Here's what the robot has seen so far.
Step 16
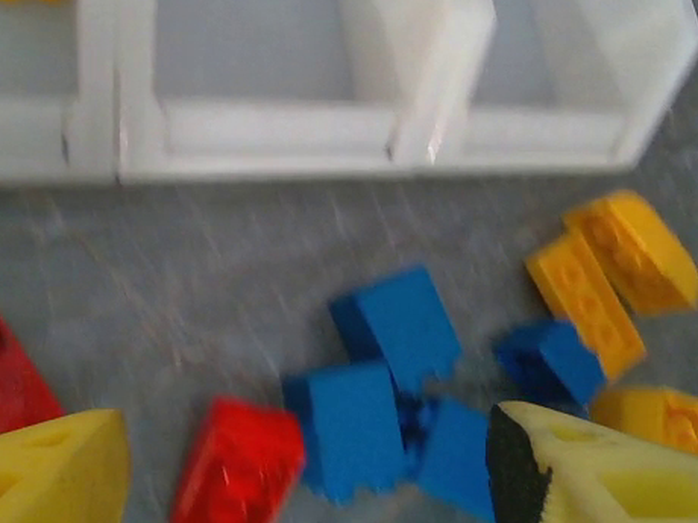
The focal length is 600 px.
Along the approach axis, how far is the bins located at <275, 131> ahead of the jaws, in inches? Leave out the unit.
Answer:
5.5
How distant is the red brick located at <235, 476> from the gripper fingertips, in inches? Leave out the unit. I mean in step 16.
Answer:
4.6
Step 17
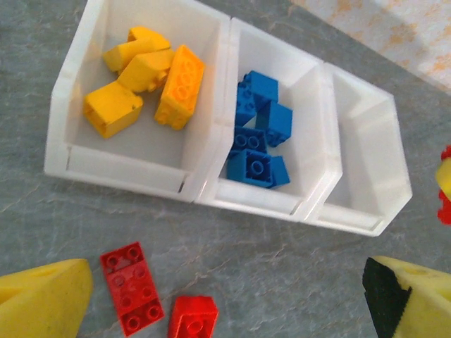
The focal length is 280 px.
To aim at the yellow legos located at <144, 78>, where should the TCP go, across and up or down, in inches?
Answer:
left by 2.9, up by 1.5
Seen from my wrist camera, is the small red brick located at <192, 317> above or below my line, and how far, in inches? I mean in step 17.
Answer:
down by 5.1
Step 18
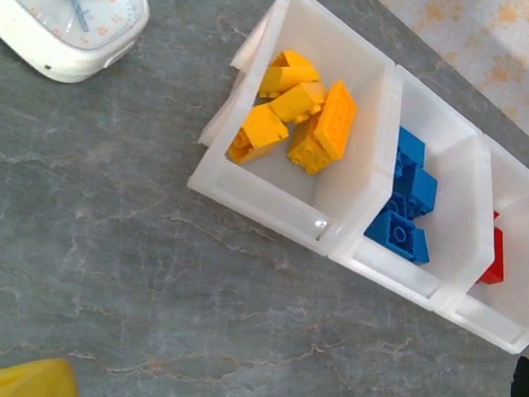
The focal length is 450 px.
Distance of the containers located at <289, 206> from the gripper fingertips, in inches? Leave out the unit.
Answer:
9.0
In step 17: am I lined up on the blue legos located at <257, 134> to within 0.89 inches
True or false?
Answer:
false
